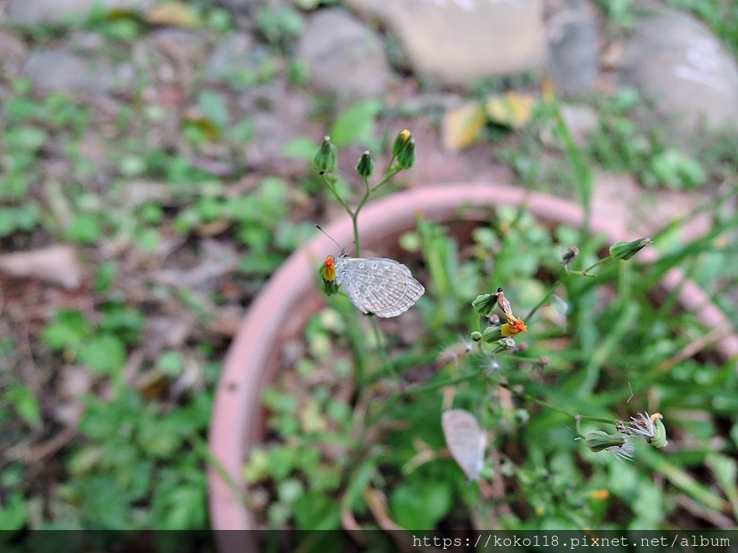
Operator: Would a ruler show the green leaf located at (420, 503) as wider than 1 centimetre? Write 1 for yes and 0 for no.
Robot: 1
